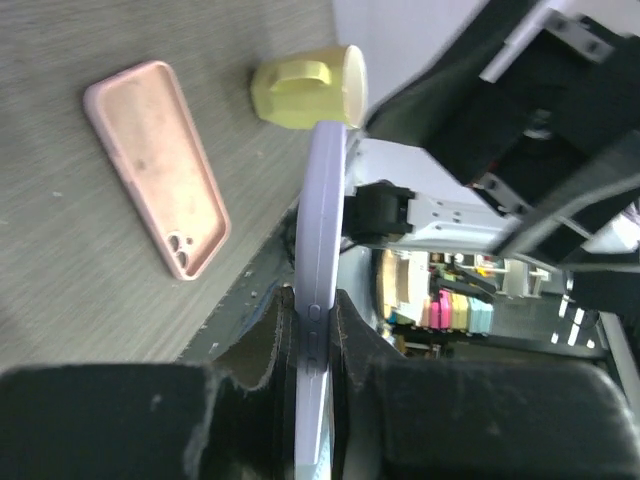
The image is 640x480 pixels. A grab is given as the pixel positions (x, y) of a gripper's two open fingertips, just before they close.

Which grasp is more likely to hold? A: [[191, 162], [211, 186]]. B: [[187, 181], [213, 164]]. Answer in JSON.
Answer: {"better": "B", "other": "too_narrow"}

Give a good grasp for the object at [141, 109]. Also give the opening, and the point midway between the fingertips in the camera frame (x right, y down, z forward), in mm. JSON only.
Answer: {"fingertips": [[126, 216], [159, 186]], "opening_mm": 40, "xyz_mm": [-133, -31, 293]}

